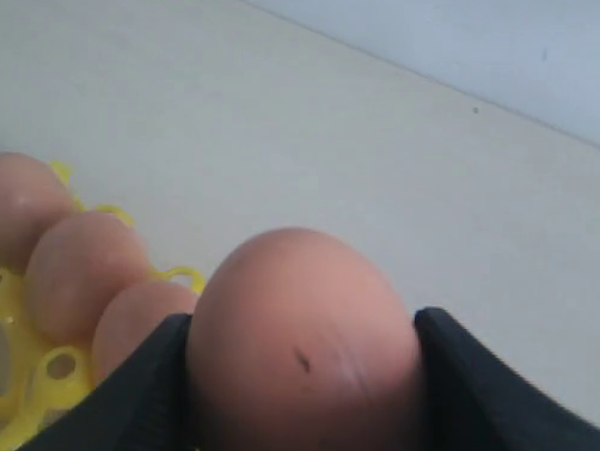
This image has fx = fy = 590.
Query: Which of pixel (299, 192) and pixel (169, 388) is at the greater distance from the camera?
[A] pixel (299, 192)
[B] pixel (169, 388)
Result: [A]
Query: Tell me the distance from the viewpoint to pixel (311, 61).
[A] 90 mm
[B] 822 mm
[C] 393 mm
[D] 188 mm
Result: [C]
Query: So how far away from us is pixel (144, 147) in this picture?
[A] 1416 mm
[B] 164 mm
[C] 336 mm
[D] 690 mm
Result: [C]
Query: What's the depth to pixel (299, 330)?
[A] 337 mm
[B] 179 mm
[C] 96 mm
[D] 632 mm
Result: [C]
